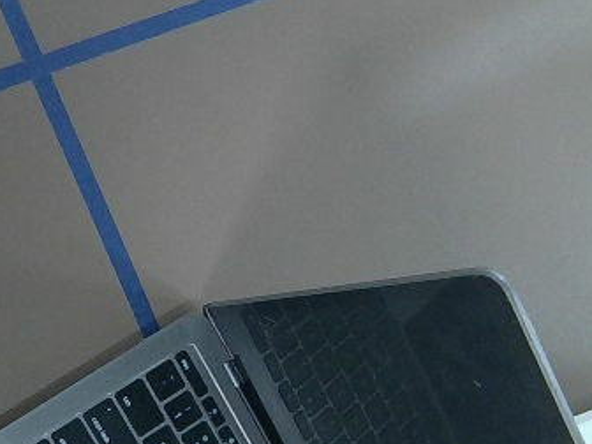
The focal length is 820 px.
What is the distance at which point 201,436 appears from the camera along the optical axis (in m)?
0.422

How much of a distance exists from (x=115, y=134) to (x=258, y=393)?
6.21 inches

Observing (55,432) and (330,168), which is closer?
(55,432)

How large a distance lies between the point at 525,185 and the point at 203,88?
214 millimetres

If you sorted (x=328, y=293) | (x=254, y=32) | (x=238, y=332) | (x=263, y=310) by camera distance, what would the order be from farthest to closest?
(x=254, y=32) > (x=238, y=332) > (x=263, y=310) > (x=328, y=293)

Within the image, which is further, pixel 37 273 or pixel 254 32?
pixel 254 32

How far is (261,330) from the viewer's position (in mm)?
400

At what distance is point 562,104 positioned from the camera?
54.4 centimetres

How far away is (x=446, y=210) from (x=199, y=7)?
7.34 inches

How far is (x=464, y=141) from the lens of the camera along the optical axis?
512 millimetres

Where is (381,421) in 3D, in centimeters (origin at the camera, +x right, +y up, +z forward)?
(3.7, -8.7, 35.4)

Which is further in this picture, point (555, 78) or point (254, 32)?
point (555, 78)

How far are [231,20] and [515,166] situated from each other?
0.199 metres

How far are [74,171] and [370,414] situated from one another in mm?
192

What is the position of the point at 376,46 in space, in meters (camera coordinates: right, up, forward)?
(0.046, 0.101, 0.492)

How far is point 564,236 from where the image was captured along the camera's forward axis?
538 millimetres

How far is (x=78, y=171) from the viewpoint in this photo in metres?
0.416

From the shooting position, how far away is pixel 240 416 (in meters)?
0.433

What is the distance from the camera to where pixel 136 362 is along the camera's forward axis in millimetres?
413

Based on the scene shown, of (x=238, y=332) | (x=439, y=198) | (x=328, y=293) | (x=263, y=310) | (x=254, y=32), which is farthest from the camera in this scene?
(x=439, y=198)

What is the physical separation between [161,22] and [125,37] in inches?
0.85

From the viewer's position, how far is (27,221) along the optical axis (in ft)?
1.321

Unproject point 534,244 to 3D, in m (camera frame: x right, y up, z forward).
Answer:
(0.148, -0.015, 0.528)
